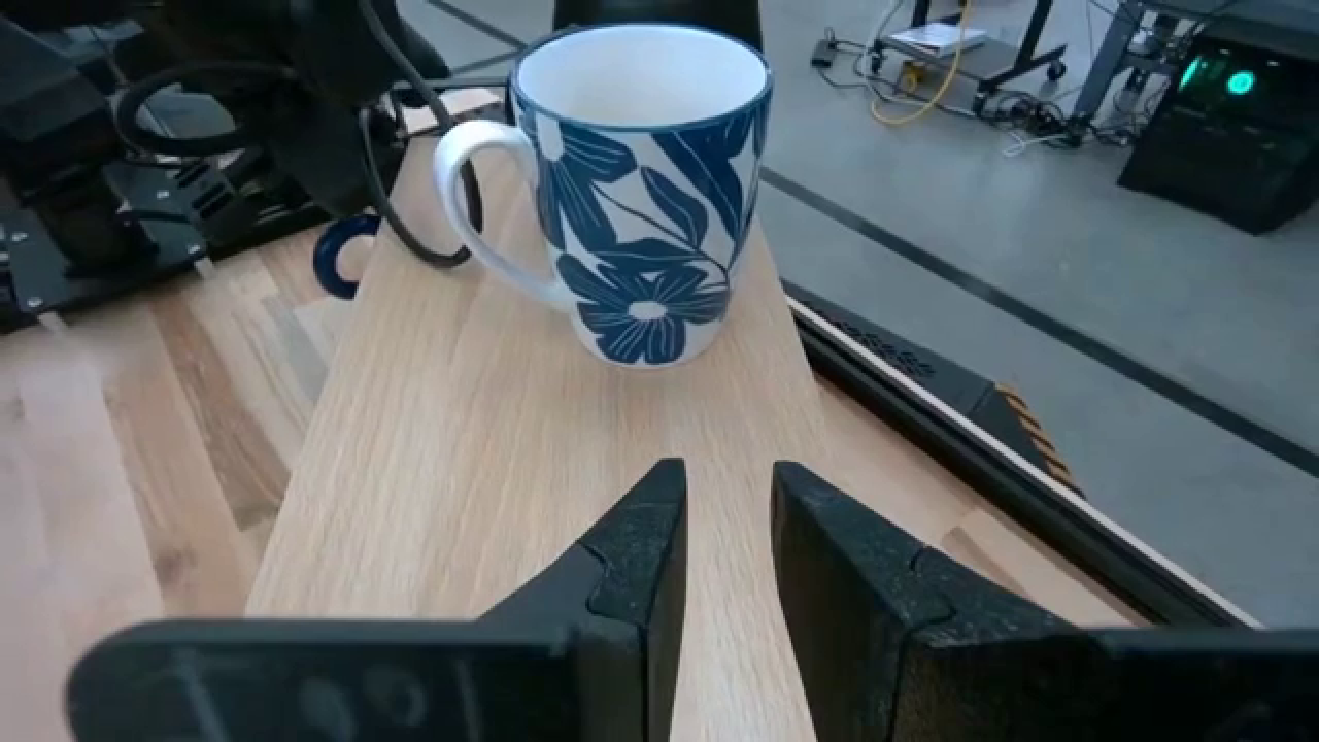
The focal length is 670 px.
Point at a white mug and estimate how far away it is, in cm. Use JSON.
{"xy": [633, 143], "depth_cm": 17.9}
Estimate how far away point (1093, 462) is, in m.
1.35
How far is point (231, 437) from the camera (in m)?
0.42
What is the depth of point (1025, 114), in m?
2.42
